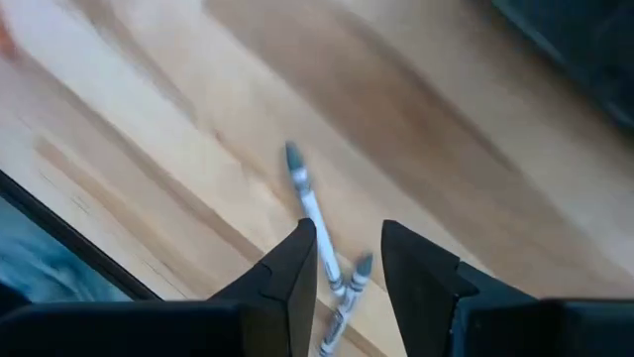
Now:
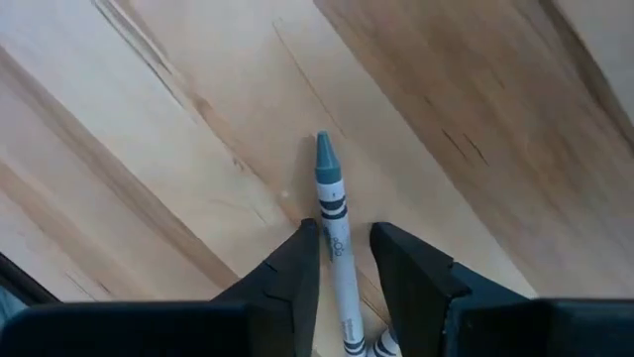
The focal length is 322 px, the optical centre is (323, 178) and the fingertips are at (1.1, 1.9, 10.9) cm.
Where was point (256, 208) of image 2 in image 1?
[260, 197]
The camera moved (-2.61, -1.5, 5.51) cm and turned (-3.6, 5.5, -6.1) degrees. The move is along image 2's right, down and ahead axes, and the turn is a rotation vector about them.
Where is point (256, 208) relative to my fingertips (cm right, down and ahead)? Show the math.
Match in image 1: (260, 197)
Lens distortion: small
With the camera's turn undone = (260, 197) rotated by (3.6, -5.5, 6.1) degrees = (227, 168)
Parallax in y = 168 - 208 = -40 px
Pixels from centre = 168 - 178 = -10 px
Depth = (focal length * move down - pixels from centre * move ahead) / parallax = (322 * (-1.5) - (-10) * 5.51) / (-40) = (-483 - (-55.1)) / (-40) = -427.9 / (-40) = 10.7 cm
Right of the camera = (x - centre x) * depth / focal length = (256 - 323) * 10.7 / 322 = -2.2 cm
Down from the camera = (y - centre y) * depth / focal length = (208 - 178) * 10.7 / 322 = 1.0 cm
From the fingertips = (right, down, depth) - fingertips = (-2.2, 1.0, 10.7) - (1.1, 1.9, 10.9) = (-3.3, -0.9, -0.2) cm
Would the fingertips close on that exact spot? maybe
